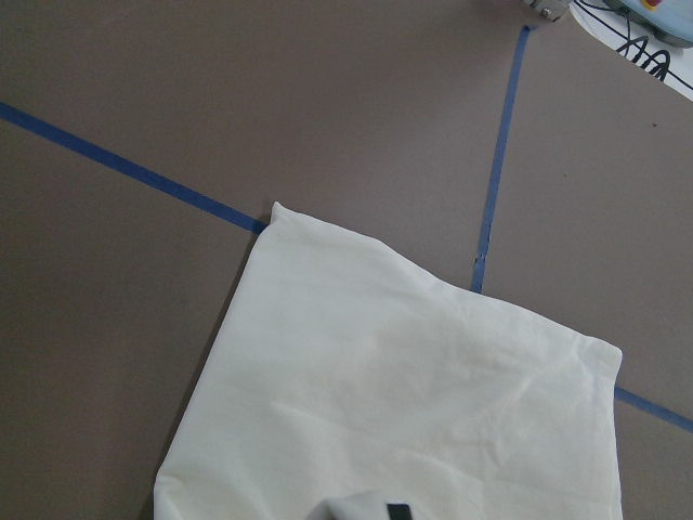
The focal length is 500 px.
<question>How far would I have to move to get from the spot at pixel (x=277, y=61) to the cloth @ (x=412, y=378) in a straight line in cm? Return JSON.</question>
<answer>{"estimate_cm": 26.6}</answer>
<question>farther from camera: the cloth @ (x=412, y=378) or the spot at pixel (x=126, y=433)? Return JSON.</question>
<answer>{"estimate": "cloth @ (x=412, y=378)"}</answer>
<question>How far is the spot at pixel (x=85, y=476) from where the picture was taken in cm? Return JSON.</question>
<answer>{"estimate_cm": 26.4}</answer>
